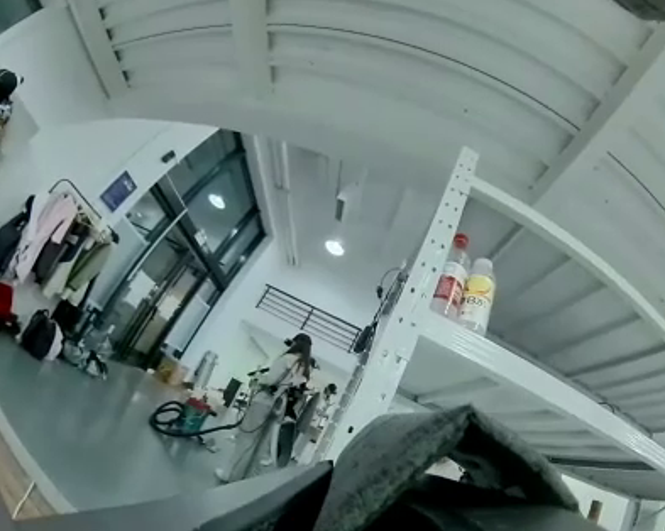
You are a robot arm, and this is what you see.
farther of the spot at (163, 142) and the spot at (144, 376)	the spot at (144, 376)
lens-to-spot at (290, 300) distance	663 cm
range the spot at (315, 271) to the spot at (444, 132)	575 cm
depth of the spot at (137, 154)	271 cm
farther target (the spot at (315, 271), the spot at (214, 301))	the spot at (315, 271)
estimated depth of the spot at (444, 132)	146 cm
